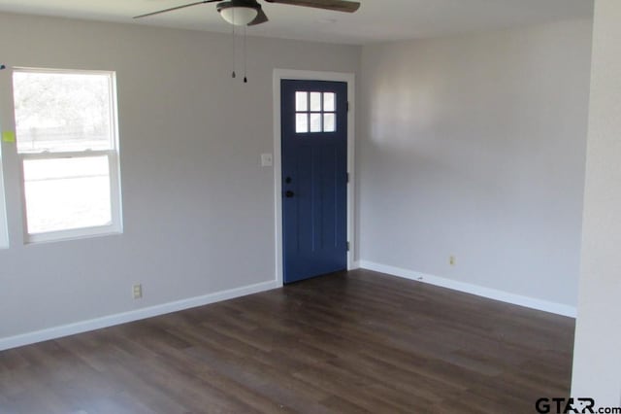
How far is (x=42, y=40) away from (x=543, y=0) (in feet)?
11.5

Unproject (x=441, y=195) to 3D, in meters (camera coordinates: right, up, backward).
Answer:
(1.29, 0.11, -5.85)

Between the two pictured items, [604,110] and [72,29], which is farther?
[72,29]

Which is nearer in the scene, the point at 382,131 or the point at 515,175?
the point at 515,175

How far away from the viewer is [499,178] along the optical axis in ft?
17.6

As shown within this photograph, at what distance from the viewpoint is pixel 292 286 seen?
19.7ft

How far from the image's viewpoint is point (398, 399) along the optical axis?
11.6 ft

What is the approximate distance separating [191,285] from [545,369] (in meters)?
3.00

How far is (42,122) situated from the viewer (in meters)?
4.46

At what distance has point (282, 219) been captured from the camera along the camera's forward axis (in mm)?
5949

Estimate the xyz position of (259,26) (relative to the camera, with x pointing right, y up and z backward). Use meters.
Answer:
(-0.43, 1.51, -4.99)

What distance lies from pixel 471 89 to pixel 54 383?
4178 millimetres

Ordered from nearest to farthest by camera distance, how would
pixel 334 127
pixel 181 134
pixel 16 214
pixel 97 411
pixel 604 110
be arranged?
pixel 604 110
pixel 97 411
pixel 16 214
pixel 181 134
pixel 334 127

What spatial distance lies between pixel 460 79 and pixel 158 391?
12.5 ft

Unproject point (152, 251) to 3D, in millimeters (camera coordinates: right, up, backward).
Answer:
(-1343, -376, -5062)

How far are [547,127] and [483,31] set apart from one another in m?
1.05

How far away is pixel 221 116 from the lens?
5383mm

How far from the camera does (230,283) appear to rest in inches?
221

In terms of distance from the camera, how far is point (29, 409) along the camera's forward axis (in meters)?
3.47

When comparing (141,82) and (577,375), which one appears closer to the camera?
(577,375)

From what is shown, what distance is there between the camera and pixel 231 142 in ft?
18.0

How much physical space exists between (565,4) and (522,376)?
98.4 inches

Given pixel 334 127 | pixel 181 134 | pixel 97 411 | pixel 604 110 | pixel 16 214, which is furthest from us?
pixel 334 127
